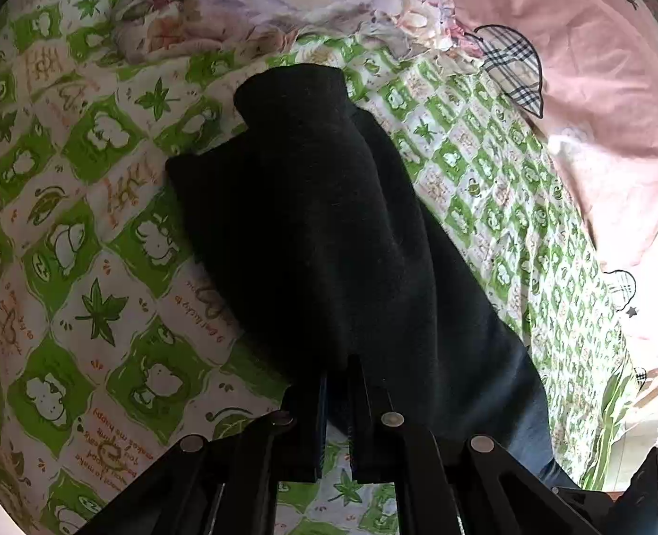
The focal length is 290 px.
Distance, the dark folded fabric pants near (x=342, y=234) to the point at (x=477, y=328)? 13.3 cm
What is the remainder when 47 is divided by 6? The remainder is 5, because 6 times 7 is 42 and 47 minus 42 is 5.
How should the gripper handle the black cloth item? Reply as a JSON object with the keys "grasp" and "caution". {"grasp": "pinch an edge or fold of the black cloth between the jaws", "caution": "avoid catching the sheet underneath"}
Please determine how far apart the point at (x=424, y=44) and the point at (x=115, y=358) are. 43.8 cm
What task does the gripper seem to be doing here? The gripper seems to be picking up or folding a dark garment on a bed.
Estimate how far from the lens the point at (x=477, y=328) is. 18.7 cm
Depth ordering question: the point at (x=424, y=44) in front of the dark folded fabric pants near (x=342, y=234) relative to the camera? (yes/no) no
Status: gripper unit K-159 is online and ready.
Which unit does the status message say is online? The status message says unit K-159 is online.
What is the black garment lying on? The black garment is lying on a green and white patterned sheet.
